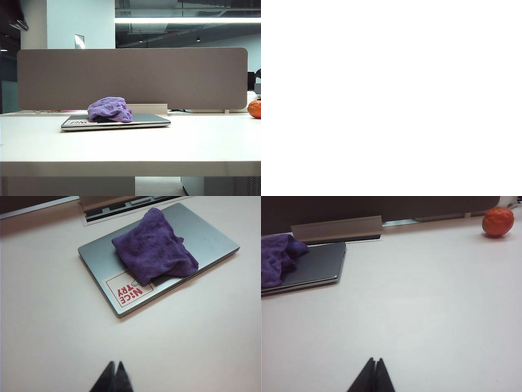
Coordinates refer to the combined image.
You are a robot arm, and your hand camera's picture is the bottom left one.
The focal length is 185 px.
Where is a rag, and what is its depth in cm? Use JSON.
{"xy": [154, 248], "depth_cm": 38.5}
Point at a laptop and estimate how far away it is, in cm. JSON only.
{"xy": [208, 236], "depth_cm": 45.8}
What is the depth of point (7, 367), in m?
0.35
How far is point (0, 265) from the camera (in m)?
0.50
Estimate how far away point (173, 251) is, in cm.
39.0
